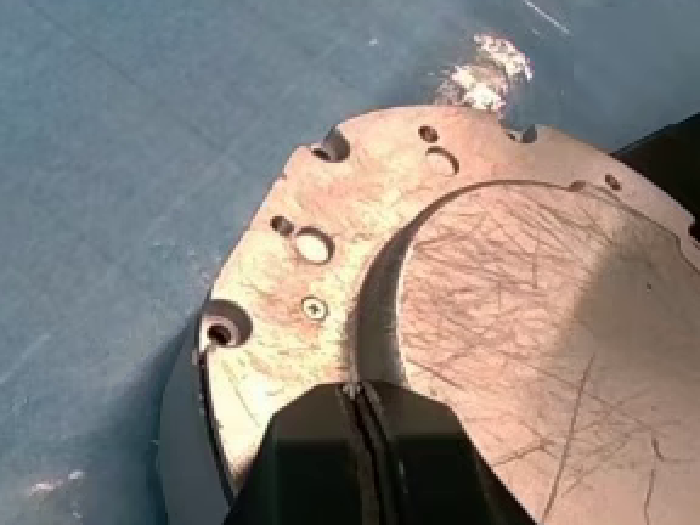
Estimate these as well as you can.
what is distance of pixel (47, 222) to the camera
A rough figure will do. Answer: 150mm
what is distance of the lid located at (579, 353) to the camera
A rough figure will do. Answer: 116mm
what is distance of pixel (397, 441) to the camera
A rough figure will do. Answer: 79mm
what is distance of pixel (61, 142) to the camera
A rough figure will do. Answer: 159mm
